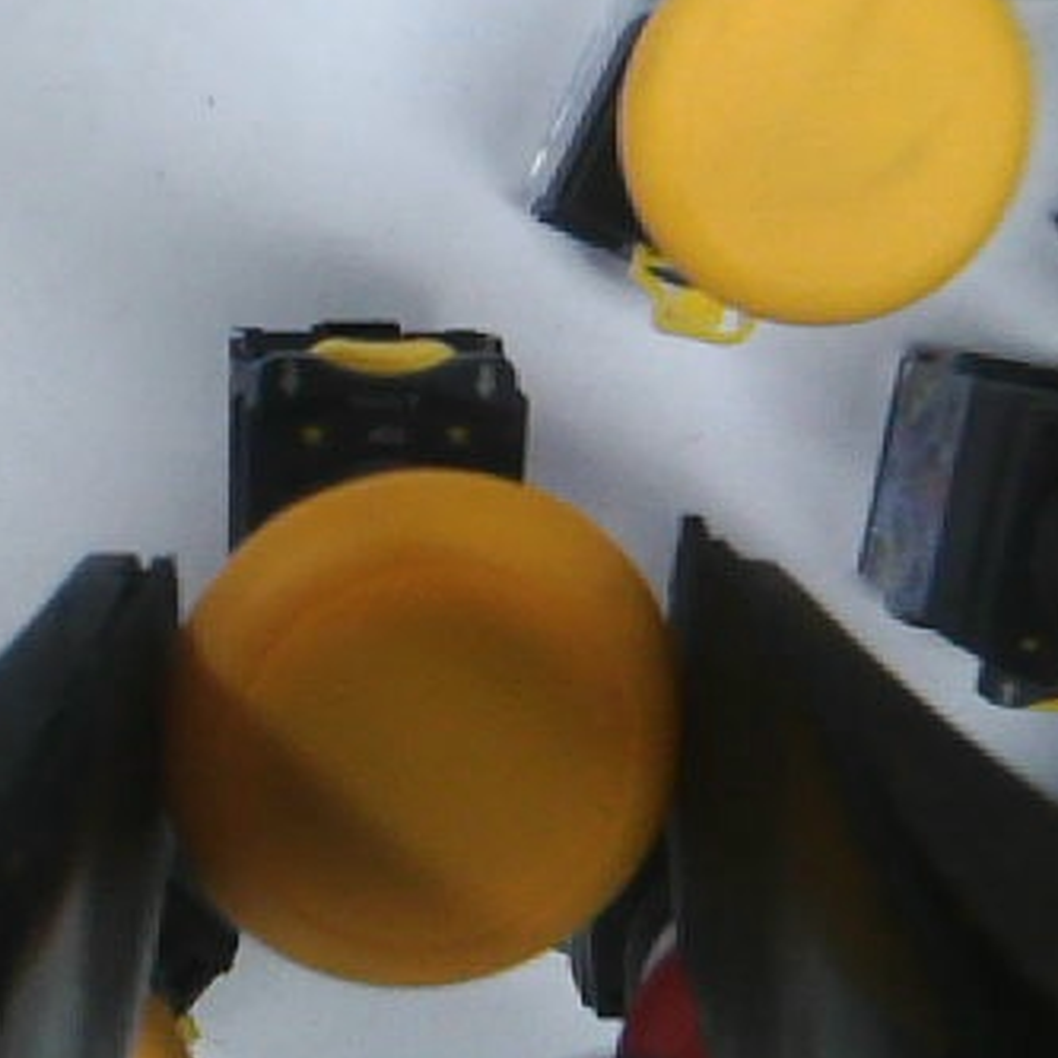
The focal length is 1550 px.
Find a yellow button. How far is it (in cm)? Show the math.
Position in the image: (824, 128)
Edge pixels: (624, 115), (1030, 115)
Size in the image = 1030 − 624 = 406 px
Physical size ≈ 3.8 cm
Distance = focal length × physical size / size in the image = 1550 × 3.8 / 406 = 14.5 cm
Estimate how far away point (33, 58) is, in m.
0.212
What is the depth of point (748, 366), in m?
0.224
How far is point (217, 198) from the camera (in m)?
0.216
